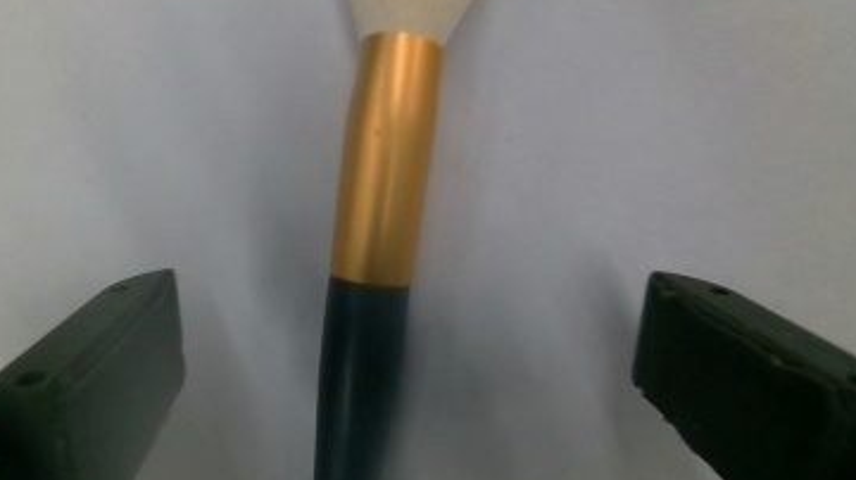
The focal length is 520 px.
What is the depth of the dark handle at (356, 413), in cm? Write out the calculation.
Physical span ≈ 1.4 cm
Edges: (319, 410), (390, 417)
Span in pixels = √((390 - 319)² + (417 - 410)²) = 71 px
Distance = focal length × physical span / span in pixels = 520 × 1.4 / 71 = 10.3 cm
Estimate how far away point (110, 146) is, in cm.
12.0
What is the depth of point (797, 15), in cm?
10.2
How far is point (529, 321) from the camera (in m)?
0.112
